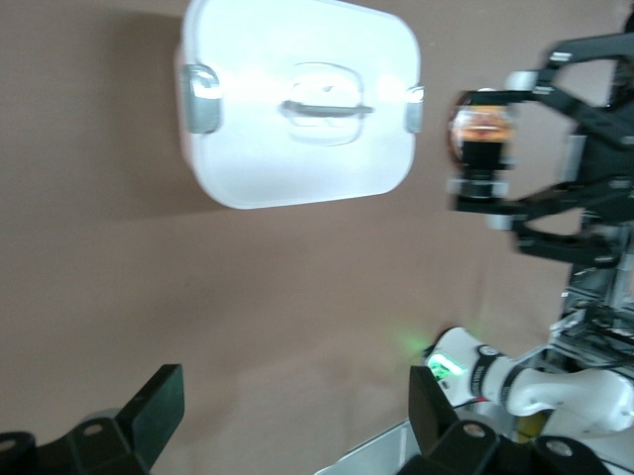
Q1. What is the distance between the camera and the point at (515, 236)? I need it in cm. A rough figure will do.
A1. That's 34 cm.

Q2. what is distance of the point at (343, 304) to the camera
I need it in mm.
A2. About 784 mm.

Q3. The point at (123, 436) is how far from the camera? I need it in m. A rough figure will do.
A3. It's about 0.10 m away.

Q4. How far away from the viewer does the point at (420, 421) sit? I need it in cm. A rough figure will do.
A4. The camera is 13 cm from the point at (420, 421).

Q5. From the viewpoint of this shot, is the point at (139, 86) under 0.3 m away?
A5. No.

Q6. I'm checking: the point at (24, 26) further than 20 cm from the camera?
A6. Yes.

